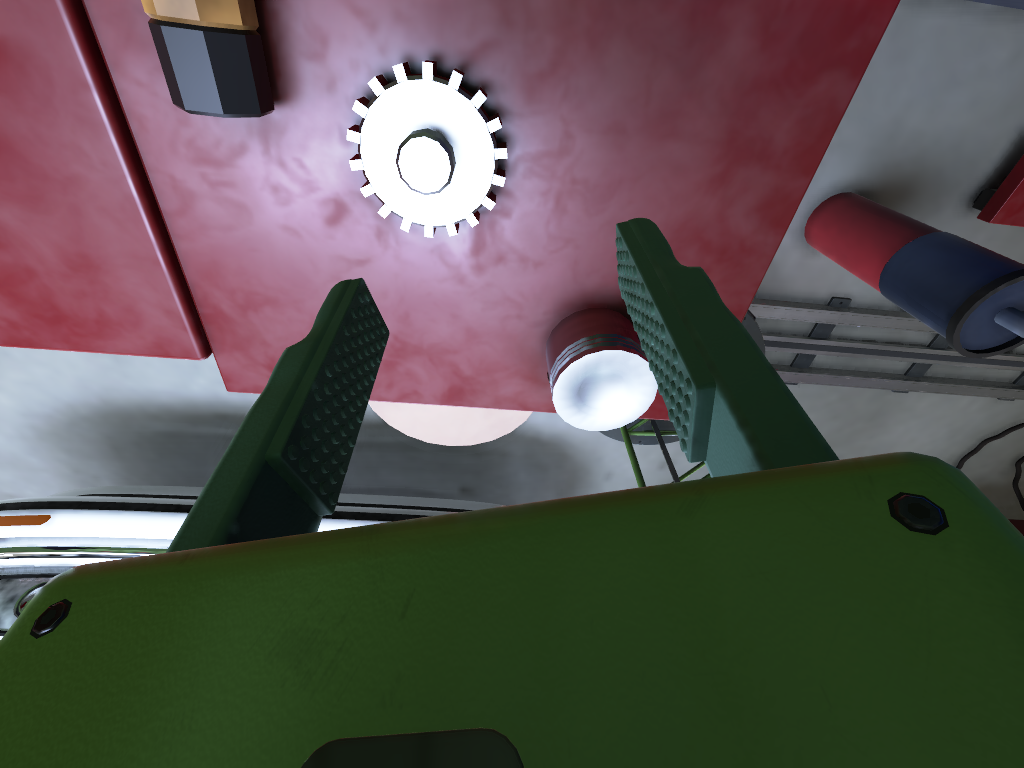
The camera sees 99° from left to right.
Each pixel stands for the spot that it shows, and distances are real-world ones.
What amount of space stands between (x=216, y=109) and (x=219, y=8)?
4.6 centimetres

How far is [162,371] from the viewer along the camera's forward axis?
141.4 centimetres

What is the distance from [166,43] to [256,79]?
4.0 cm

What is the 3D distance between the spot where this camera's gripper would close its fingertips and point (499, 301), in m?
0.232

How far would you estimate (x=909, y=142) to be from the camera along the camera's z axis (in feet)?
3.471

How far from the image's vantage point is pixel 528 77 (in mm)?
276

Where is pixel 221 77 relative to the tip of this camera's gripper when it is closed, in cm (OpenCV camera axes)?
(-14.9, -12.8, 9.3)

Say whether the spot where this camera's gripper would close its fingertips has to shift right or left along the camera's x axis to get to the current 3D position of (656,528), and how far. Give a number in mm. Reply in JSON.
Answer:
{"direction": "right", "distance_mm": 21}

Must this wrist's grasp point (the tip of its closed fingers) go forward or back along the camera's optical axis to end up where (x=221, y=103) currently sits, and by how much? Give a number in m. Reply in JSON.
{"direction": "forward", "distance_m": 0.098}

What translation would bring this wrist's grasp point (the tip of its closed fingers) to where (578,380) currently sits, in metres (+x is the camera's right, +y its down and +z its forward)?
(0.058, 0.032, 0.201)

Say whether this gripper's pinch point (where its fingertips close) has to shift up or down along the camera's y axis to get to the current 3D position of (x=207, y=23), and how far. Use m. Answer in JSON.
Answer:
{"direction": "up", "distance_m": 0.146}

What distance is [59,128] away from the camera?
0.277 metres

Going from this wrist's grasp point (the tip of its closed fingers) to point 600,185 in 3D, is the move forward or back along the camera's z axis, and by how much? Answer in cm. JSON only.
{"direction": "forward", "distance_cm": 17.4}

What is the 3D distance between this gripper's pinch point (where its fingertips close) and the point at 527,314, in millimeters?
240

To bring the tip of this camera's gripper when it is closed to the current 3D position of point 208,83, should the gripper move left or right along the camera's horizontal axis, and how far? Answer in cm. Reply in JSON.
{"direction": "left", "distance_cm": 15.5}

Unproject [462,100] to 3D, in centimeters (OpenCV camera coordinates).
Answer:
(-3.0, -17.1, 26.5)

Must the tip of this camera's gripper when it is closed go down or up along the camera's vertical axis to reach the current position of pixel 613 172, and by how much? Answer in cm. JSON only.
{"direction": "up", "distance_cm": 11.4}

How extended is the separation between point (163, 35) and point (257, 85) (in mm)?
42

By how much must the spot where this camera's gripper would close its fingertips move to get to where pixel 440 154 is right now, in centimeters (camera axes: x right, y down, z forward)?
(-3.7, -10.4, 12.5)

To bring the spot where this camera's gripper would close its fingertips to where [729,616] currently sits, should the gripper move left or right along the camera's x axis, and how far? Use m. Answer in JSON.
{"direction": "right", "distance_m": 0.025}
